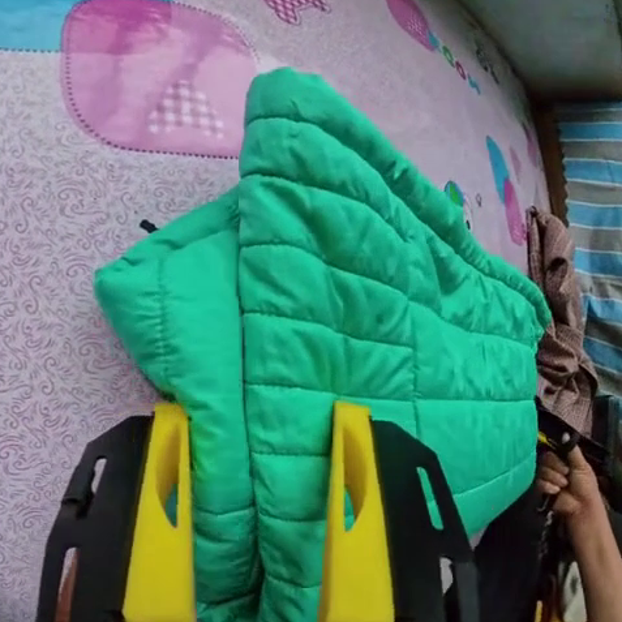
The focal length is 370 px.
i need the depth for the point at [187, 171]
0.17m.
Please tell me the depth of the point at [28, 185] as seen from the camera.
0.12m.
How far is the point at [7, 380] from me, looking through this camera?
0.11m.
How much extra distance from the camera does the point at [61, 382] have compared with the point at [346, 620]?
0.07m.
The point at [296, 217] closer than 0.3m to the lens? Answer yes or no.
Yes.
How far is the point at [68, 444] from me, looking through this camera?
0.12m.
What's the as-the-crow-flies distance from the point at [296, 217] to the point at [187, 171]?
0.07m.
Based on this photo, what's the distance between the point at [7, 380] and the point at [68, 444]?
0.04m.
